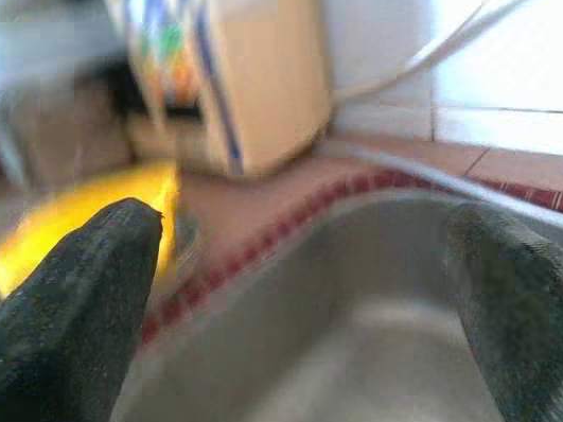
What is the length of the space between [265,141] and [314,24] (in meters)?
0.141

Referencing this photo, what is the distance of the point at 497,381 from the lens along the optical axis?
7.6 cm

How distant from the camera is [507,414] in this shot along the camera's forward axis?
7.4 centimetres

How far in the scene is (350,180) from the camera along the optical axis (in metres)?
0.406

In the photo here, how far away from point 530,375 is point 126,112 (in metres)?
0.511

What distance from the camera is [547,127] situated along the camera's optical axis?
365 millimetres

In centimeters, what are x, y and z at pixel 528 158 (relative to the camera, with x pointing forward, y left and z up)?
(37.3, -21.8, 4.7)

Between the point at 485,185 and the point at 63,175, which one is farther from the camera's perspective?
the point at 63,175

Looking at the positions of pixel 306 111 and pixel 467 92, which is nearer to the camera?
pixel 467 92

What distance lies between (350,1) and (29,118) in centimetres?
36.2

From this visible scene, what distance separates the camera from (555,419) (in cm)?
6.4

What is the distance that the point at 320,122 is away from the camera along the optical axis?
47.3 cm

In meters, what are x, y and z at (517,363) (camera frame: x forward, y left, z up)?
(0.071, -0.039, -0.025)

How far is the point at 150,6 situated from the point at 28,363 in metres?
0.392

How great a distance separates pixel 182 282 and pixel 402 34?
31.3 centimetres

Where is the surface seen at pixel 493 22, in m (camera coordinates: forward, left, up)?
(0.354, -0.179, 0.159)

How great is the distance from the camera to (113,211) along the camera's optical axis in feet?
0.291

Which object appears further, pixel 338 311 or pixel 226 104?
pixel 338 311

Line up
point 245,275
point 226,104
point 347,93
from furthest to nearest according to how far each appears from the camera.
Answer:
point 347,93, point 226,104, point 245,275

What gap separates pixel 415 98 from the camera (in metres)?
0.434

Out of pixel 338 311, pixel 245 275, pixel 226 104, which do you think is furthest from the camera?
pixel 338 311

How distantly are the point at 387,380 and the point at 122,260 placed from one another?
0.365 m

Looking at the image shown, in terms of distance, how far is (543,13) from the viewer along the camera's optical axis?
32.9 cm
